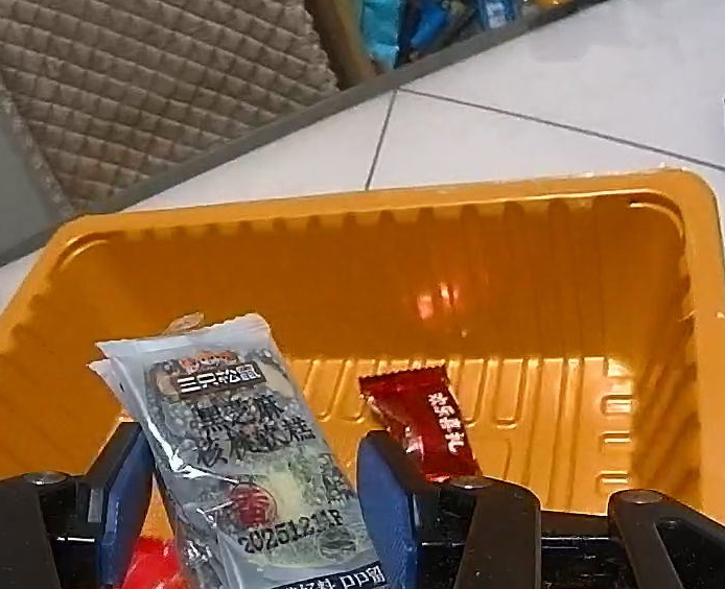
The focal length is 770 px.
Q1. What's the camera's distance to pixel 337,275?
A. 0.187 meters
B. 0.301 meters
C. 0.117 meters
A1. B

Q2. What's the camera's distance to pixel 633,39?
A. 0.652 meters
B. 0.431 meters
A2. B

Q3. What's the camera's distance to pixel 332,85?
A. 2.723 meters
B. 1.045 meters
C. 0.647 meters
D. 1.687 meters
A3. B

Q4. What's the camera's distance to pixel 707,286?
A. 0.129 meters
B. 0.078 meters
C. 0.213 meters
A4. C

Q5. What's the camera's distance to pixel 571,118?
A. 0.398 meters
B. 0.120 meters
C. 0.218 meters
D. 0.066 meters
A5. A

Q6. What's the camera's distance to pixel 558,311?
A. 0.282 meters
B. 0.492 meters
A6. A

